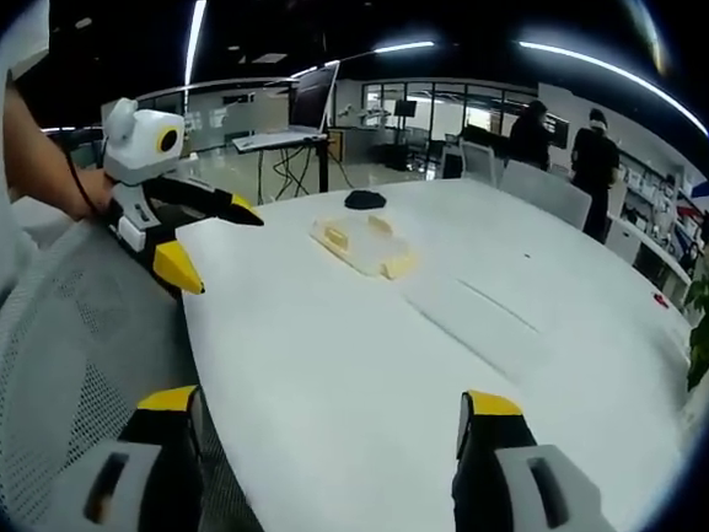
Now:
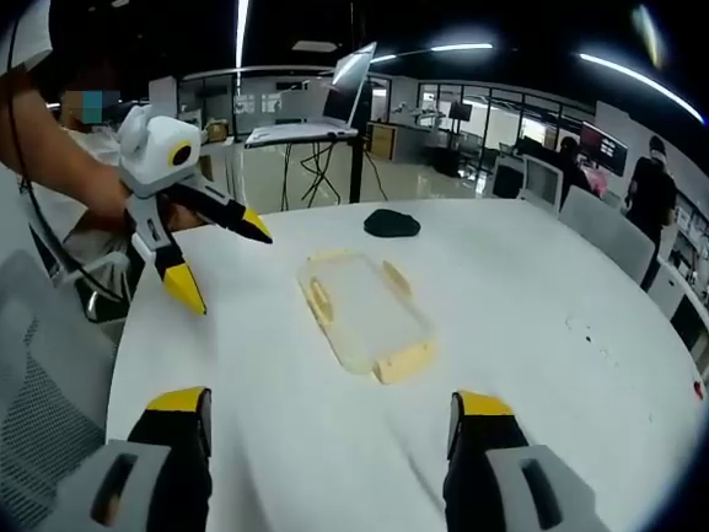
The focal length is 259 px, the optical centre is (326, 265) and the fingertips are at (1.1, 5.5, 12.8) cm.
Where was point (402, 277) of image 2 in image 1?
[385, 223]
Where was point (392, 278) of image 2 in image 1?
[377, 226]
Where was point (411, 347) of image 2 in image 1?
[402, 258]
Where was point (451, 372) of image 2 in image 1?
[435, 272]
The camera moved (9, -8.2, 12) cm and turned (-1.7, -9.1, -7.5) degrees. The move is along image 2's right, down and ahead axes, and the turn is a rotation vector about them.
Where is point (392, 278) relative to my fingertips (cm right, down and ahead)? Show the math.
Same point in image 1: (377, 226)
Lens distortion: small
Without the rotation = (377, 226) rotated by (1.7, 9.1, 7.5) degrees = (427, 226)
Disparity in y = 226 - 278 = -52 px
Pixels from centre = 226 - 265 = -39 px
Depth = (focal length × move down - pixels from centre × move ahead) / disparity = (259 × (-8.2) - (-39) × 12) / (-52) = (-2123.8 - (-468)) / (-52) = -1655.8 / (-52) = 31.8 cm
Right of the camera ≈ 8.3 cm
Down from the camera ≈ 1.6 cm
Offset = (right, down, depth) - fingertips = (8.3, 1.6, 31.8) - (1.1, 5.5, 12.8) = (7.2, -3.9, 19.0) cm
Would closing now pinch that exact spot? no
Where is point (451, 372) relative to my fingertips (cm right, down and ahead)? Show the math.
Same point in image 1: (435, 272)
Lens distortion: too large to triangulate
Depth by eye ≈ 21.5 cm
Right of the camera ≈ 12.2 cm
Down from the camera ≈ 10.4 cm
Offset = (right, down, depth) - fingertips = (12.2, 10.4, 21.5) - (1.1, 5.5, 12.8) = (11.1, 4.9, 8.7) cm
Would closing now pinch that exact spot? no
